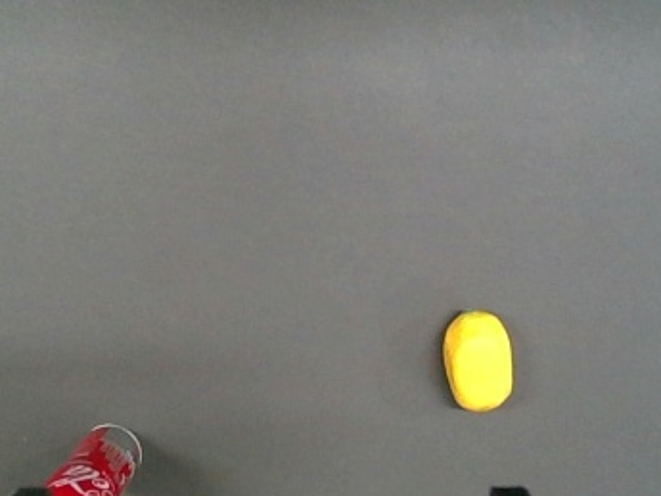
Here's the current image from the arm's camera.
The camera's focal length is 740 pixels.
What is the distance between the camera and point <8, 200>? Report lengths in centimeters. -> 59.0 cm
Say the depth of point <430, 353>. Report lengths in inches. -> 24.0 in
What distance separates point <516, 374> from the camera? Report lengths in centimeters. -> 61.4 cm
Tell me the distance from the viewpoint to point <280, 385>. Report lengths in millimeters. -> 614 mm
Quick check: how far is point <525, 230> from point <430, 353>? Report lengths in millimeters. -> 126 mm
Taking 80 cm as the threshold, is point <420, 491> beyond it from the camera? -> No
